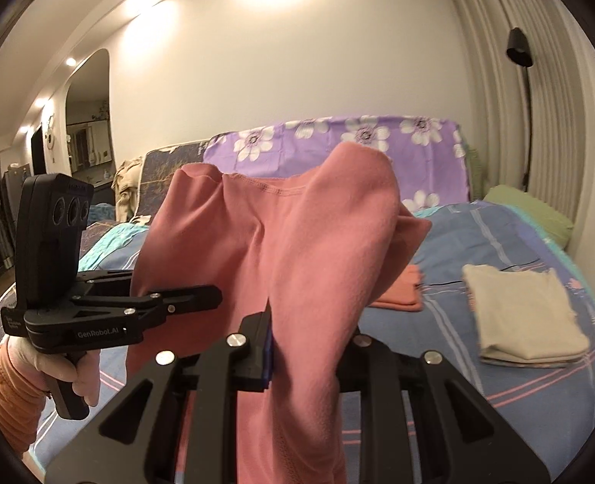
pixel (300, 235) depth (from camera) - 9.2 cm
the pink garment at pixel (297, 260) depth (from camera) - 9.0 cm
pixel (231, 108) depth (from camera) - 123.9 cm
